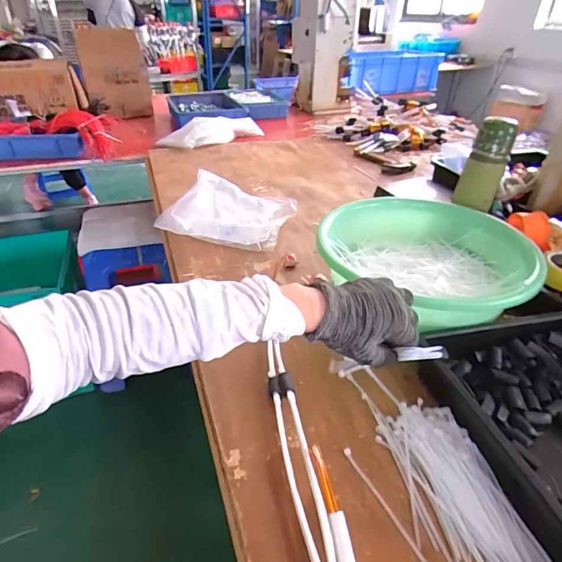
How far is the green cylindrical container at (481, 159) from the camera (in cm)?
69.9
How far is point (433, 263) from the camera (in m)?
0.593
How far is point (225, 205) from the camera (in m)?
0.804
